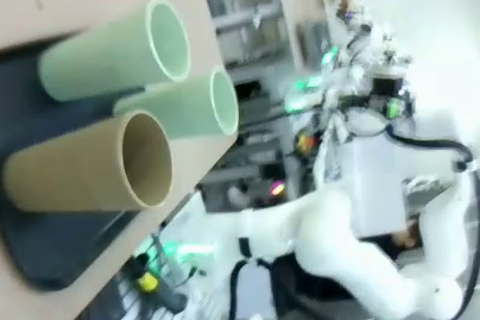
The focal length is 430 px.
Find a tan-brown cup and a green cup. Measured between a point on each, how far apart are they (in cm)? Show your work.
Tan-brown cup: at (111, 164), depth ≈ 33.3 cm
Green cup: at (139, 49), depth ≈ 39.9 cm
Difference in the image plane ≈ 11.4 cm
Depth difference = 39.9 - 33.3 = 6.6 cm
Distance = sqrt(difference in the image plane^2 + depth difference^2) = sqrt(11.4^2 + 6.6^2) = 13.2 cm
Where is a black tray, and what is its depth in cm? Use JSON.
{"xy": [5, 113], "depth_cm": 40.8}
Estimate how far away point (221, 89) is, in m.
0.582
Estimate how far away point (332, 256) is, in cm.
81.4
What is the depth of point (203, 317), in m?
1.098
